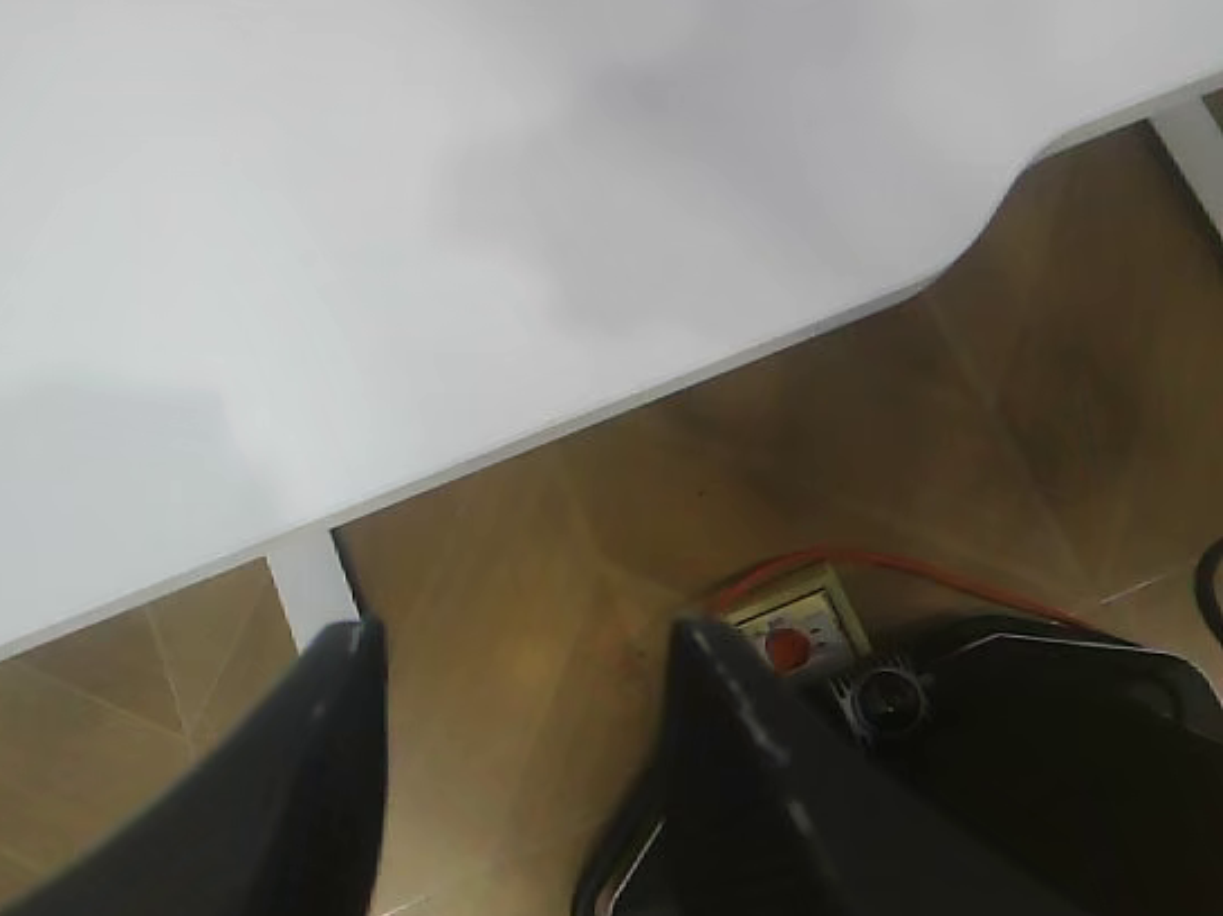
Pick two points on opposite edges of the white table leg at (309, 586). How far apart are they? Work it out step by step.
Actual span ≈ 6.2 cm
Edge pixels: (281, 596), (344, 574)
Span in pixels = sqrt((344 - 281)^2 + (596 - 574)^2) = 67 px
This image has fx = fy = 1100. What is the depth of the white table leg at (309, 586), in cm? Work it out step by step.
Distance from the camera = focal length * actual span / span in pixels = 1100 * 6.2 / 67 = 101.8 cm
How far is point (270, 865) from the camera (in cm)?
7.3
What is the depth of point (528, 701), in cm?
103.0
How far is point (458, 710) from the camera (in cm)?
102.9
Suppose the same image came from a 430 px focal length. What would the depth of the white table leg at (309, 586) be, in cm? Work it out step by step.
Distance from the camera = focal length * actual span / span in pixels = 430 * 6.2 / 67 = 39.8 cm
